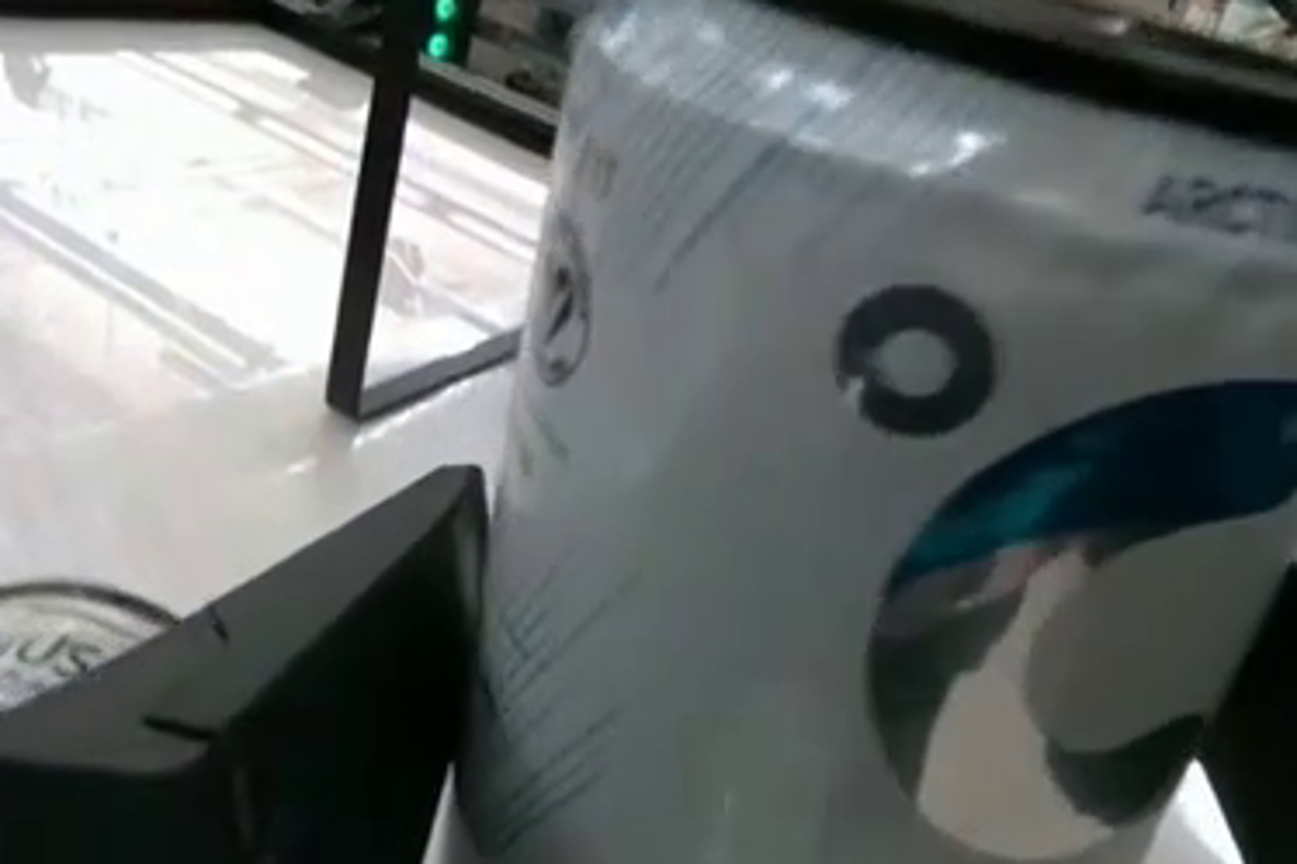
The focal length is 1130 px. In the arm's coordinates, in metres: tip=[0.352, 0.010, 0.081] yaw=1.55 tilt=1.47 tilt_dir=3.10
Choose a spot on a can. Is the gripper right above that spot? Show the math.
Can: at (983, 244)
Spot straight below the gripper: below the picture
Gap right in the picture ≈ -0.006 m
Gap up in the picture ≈ -0.033 m, ignoring height (the point only appears above the landing spot because of the viewpoint)
Picture right, in the arm's axes = (cos(yaw), sin(yaw)) = (cos(1.55), sin(1.55)) = (0.021, 1.000)
Picture up, in the arm's axes = (-sin(yaw), cos(yaw)) = (-1.000, 0.021)
Move = gap right * picture right + gap up * picture up = -0.006 * (0.021, 1.000) + (-0.033) * (-1.000, 0.021) = (0.033, -0.007) m
Goal = tip + move = (0.352, 0.010) + (0.033, -0.007) = (0.385, 0.003) m
Length of the move = sqrt(0.033^2 + (-0.007)^2) = 0.034 m
Lined up (within 0.02 m)? 0.034 >= 0.02, so no
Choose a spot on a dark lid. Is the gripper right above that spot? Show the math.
Dark lid: at (1076, 50)
Spot straight below the gripper: below the picture
Gap right in the picture ≈ -0.003 m
Gap up in the picture ≈ -0.029 m, ignoring height (the point only appears above the landing spot because of the viewpoint)
Picture right, in the arm's axes = (cos(yaw), sin(yaw)) = (cos(1.55), sin(1.55)) = (0.021, 1.000)
Picture up, in the arm's axes = (-sin(yaw), cos(yaw)) = (-1.000, 0.021)
Move = gap right * picture right + gap up * picture up = -0.003 * (0.021, 1.000) + (-0.029) * (-1.000, 0.021) = (0.029, -0.004) m
Goal = tip + move = (0.352, 0.010) + (0.029, -0.004) = (0.381, 0.006) m
Length of the move = sqrt(0.029^2 + (-0.004)^2) = 0.029 m
Lined up (within 0.02 m)? 0.029 >= 0.02, so no
